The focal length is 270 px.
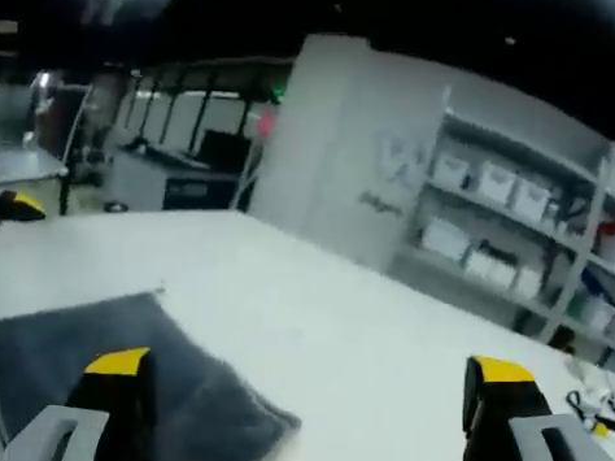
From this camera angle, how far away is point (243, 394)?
29.5 cm

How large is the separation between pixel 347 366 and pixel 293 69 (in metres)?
3.11

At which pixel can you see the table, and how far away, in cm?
(350,351), 48.5 cm

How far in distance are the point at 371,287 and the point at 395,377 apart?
1.415 feet

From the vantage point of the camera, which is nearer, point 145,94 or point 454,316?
point 454,316

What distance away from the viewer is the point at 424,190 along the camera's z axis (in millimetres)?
2413

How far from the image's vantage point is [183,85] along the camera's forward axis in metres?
4.12

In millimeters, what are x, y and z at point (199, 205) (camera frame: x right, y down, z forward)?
(-1083, -249, 2604)

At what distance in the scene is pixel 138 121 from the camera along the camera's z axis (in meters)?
4.58

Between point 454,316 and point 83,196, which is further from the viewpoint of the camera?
point 83,196

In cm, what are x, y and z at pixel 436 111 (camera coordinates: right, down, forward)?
(128.6, -118.8, 233.9)

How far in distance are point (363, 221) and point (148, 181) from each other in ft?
7.00

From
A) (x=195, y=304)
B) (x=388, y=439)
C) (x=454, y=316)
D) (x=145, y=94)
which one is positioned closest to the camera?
(x=388, y=439)

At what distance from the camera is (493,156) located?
6.780 ft

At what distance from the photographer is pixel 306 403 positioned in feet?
1.08

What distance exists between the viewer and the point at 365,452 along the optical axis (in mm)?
259

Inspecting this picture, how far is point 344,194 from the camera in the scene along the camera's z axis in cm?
278.1

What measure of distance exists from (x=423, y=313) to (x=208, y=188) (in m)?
2.39

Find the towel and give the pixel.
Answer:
(47, 357)
